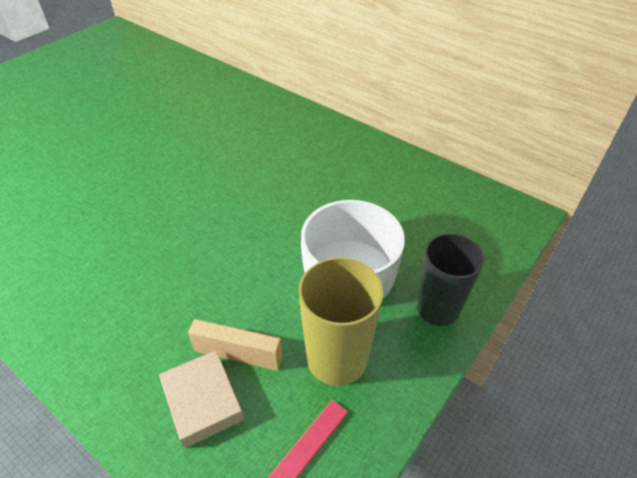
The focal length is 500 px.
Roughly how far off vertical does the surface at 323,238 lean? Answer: 6 degrees
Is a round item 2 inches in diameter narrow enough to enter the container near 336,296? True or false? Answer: true
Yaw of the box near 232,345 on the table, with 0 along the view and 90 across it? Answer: 76 degrees
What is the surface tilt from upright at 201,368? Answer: 90 degrees
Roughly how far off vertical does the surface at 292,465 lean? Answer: 90 degrees
